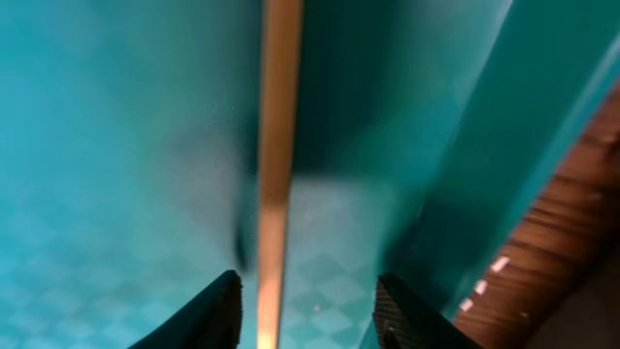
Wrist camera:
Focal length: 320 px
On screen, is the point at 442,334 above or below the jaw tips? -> Below.
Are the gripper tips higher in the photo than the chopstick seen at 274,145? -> No.
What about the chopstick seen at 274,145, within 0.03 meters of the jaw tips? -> No.
